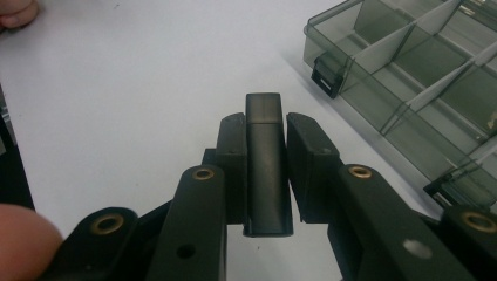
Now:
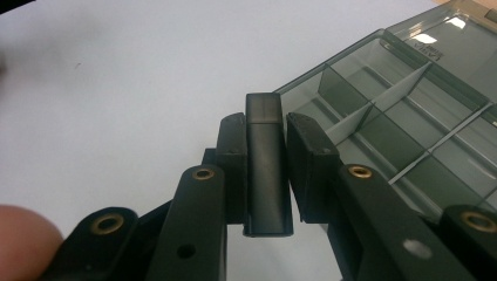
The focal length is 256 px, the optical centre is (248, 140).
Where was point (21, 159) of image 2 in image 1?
[69, 84]
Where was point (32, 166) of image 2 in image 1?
[79, 90]
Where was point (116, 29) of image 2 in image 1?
out of view
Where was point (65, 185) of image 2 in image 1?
[113, 106]
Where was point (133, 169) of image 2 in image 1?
[178, 92]
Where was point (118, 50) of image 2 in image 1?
out of view
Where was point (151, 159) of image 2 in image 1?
[196, 84]
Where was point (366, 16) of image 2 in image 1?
out of view
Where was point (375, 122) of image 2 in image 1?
[414, 45]
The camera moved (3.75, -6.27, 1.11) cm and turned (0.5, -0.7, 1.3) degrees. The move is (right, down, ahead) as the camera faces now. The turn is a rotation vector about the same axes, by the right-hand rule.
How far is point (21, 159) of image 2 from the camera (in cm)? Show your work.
In image 1: (69, 84)
Lens distortion: small
With the camera's turn undone = (69, 84) rotated by (-0.5, 0.7, -1.3) degrees = (73, 91)
Shift in y = 91 - 159 = -68 px
Pixels from centre = 91 - 140 = -49 px
Depth = (focal length * move down - pixels from centre * move ahead) / shift = (256 * (-6.27) - (-49) * 1.11) / (-68) = (-1605.12 - (-54.39)) / (-68) = -1550.73 / (-68) = 22.8 cm
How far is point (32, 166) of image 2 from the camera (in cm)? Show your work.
In image 1: (79, 90)
Lens distortion: small
With the camera's turn undone = (79, 90) rotated by (-0.5, 0.7, -1.3) degrees = (83, 96)
Shift in y = 96 - 166 = -70 px
Pixels from centre = 96 - 140 = -44 px
Depth = (focal length * move down - pixels from centre * move ahead) / shift = (256 * (-6.27) - (-44) * 1.11) / (-70) = (-1605.12 - (-48.84)) / (-70) = -1556.28 / (-70) = 22.2 cm
